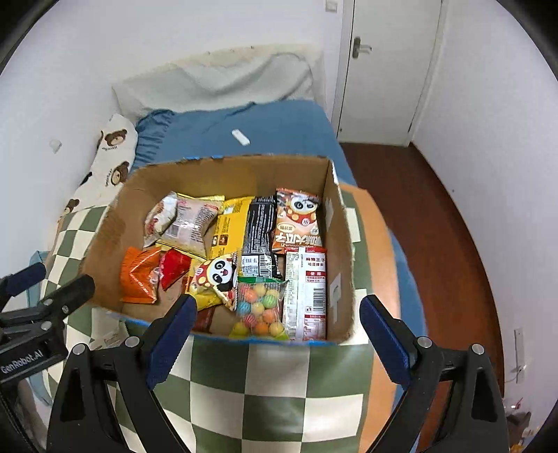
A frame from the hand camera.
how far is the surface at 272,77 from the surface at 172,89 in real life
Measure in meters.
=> 0.710 meters.
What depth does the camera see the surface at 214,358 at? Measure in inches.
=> 9.5 inches.
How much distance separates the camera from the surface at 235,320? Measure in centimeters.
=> 26.6 centimeters.
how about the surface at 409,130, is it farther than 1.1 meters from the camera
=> Yes.
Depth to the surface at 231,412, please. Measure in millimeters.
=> 205 millimeters.
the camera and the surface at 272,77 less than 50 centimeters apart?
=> No.
